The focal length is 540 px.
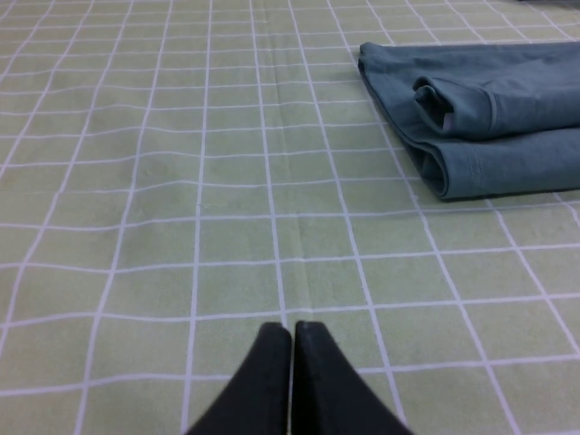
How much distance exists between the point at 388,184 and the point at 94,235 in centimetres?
19.6

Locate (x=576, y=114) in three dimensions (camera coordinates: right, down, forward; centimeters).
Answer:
(19.0, -6.8, 36.8)

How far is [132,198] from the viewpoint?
1.191ft

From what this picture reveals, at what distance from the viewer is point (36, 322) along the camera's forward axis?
0.28 metres

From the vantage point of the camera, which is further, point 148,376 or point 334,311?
point 334,311

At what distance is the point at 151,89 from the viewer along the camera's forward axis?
490 mm

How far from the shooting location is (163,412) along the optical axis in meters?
0.24

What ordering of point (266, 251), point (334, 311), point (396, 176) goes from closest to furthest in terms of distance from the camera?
1. point (334, 311)
2. point (266, 251)
3. point (396, 176)

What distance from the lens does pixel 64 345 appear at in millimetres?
269

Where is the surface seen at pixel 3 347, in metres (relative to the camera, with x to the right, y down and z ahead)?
(-0.142, 0.064, 0.268)

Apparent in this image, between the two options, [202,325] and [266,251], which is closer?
[202,325]

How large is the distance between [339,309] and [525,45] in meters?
0.40

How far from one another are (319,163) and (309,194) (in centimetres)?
4.0

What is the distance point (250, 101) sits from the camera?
47.3cm

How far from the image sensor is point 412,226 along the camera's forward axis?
34.3cm

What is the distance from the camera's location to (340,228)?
340mm

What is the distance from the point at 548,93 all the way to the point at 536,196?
6.9cm

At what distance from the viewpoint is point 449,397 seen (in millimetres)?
250

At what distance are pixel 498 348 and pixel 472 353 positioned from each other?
1.4 cm

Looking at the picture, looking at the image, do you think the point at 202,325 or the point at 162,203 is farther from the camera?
the point at 162,203

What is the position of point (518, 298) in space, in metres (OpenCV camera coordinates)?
(0.123, 0.044, 0.297)

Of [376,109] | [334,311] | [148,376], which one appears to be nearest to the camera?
[148,376]

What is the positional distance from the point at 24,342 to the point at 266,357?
219 mm
